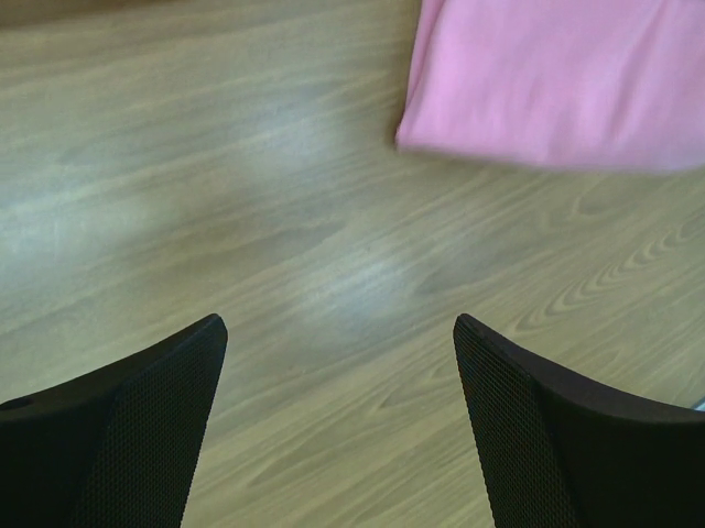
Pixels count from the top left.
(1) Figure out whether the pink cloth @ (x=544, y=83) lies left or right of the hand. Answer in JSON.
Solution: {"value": "right"}
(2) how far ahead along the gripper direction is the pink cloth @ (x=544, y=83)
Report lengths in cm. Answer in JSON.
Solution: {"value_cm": 18.2}
